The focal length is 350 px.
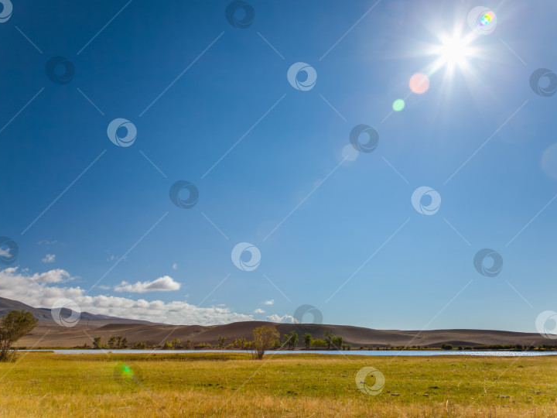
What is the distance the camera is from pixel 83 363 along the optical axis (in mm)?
43842

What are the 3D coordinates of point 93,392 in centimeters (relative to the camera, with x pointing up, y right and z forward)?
(-990, -984, 1914)

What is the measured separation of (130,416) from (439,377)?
22399 millimetres

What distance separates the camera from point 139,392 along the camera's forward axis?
19.1 metres

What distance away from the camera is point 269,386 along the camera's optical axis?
21852mm

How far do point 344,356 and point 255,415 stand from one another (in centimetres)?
5643

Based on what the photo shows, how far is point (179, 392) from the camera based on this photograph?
18923 mm

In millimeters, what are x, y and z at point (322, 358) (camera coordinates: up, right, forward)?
(-25222, 7548, 58782)

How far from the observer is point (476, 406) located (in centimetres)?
1407

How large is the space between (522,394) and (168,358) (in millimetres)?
53175

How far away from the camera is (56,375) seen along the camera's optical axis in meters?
28.4

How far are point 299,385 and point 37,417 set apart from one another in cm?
1395

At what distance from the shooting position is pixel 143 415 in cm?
1289

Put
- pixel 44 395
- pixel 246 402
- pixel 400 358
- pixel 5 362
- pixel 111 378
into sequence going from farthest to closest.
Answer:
1. pixel 400 358
2. pixel 5 362
3. pixel 111 378
4. pixel 44 395
5. pixel 246 402

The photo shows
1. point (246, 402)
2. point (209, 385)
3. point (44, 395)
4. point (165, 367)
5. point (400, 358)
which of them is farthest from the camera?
point (400, 358)

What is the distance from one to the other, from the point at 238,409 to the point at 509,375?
23.4m

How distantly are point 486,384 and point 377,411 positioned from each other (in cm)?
1306

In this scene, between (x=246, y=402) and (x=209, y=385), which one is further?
(x=209, y=385)

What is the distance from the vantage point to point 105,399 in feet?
55.1

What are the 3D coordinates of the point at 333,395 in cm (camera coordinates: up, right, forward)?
(-966, 288, 1802)

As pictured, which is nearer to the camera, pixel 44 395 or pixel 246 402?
pixel 246 402

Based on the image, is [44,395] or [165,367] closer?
[44,395]

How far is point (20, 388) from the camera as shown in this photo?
68.7 feet
